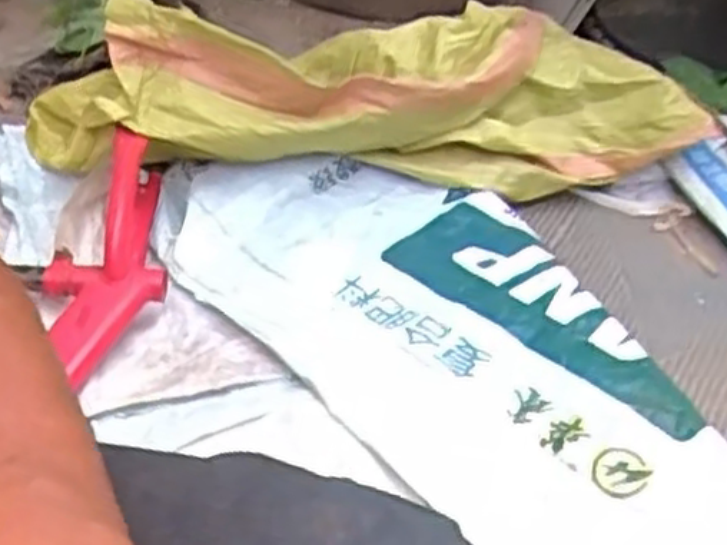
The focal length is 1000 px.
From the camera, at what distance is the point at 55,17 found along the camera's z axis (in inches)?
51.52

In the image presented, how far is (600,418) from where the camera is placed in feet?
2.761

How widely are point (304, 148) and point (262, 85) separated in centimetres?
9.7

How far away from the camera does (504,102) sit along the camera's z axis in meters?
1.045

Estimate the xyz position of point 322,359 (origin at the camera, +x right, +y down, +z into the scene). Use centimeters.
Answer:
(-3.8, 8.1, 93.1)

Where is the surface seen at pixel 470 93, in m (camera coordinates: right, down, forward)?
(0.110, -0.185, 1.031)

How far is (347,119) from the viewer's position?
99.2 centimetres

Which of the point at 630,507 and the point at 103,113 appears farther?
the point at 103,113

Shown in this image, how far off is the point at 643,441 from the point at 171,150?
57.1 cm

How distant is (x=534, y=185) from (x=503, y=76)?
12.4 cm

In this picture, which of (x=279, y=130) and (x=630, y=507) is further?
(x=279, y=130)

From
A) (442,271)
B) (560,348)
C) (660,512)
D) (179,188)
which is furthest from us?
(179,188)

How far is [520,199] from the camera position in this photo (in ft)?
3.562

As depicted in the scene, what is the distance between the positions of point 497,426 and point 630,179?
353mm

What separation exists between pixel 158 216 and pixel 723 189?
23.46 inches

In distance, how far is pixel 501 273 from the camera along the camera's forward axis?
0.987 metres

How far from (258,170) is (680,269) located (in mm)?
439

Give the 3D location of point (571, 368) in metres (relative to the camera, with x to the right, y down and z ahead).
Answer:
(0.181, 0.083, 0.881)

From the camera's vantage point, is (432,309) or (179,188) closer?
(432,309)

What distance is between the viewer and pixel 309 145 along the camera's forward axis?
1.043m

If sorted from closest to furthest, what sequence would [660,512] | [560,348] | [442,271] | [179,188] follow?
[660,512] < [560,348] < [442,271] < [179,188]

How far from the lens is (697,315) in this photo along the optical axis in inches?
36.92

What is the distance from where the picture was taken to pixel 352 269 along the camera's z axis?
39.68 inches
